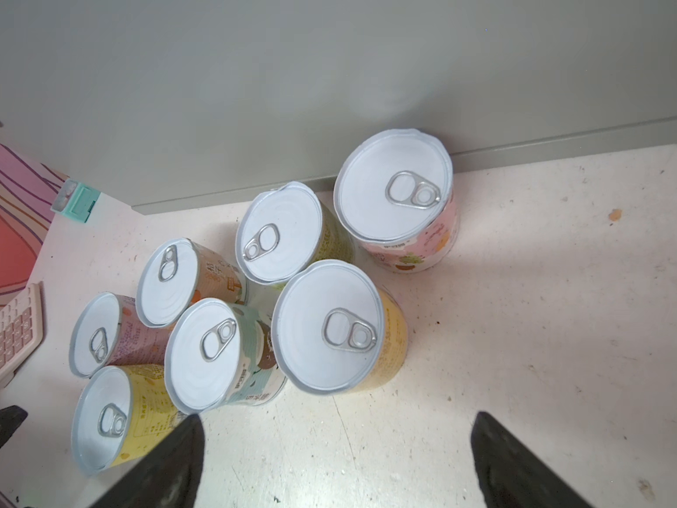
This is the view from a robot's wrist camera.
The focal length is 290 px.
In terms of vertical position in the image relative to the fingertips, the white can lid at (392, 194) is further up.
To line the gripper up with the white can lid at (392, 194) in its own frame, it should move 3.9 cm to the right and 4.1 cm up.
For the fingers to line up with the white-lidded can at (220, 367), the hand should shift 7.5 cm to the left.
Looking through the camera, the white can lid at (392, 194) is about 18.2 cm away.
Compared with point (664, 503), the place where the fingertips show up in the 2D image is higher.
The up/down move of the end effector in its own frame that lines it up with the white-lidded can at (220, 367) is 6.3 cm down.
